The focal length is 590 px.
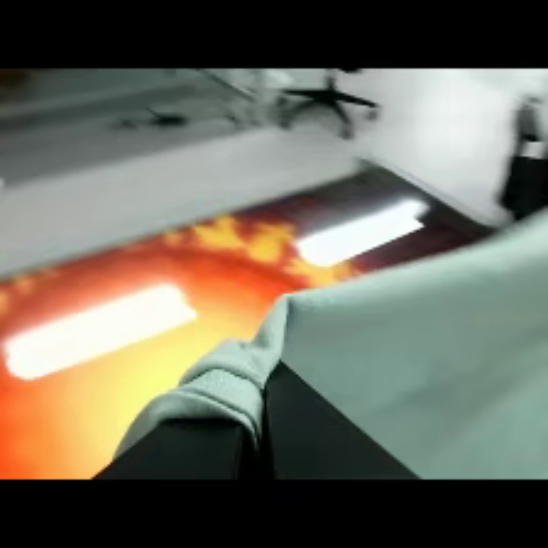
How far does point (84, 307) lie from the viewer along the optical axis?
0.98 m

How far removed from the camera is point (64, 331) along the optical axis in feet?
3.06

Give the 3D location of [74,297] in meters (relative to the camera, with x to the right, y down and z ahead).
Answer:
(-0.307, 0.023, 0.997)

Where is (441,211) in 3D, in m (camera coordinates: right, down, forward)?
(0.416, -0.161, 1.312)

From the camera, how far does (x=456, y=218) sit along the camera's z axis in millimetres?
1292

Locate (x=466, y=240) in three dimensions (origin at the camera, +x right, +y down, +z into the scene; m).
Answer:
(0.440, -0.089, 1.225)

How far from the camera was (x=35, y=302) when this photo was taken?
977 mm

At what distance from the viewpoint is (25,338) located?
2.997 ft

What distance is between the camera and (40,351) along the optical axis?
89.6 centimetres

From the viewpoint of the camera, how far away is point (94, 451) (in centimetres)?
76.6

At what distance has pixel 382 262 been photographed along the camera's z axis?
3.755 feet

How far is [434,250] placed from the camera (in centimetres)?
119.0
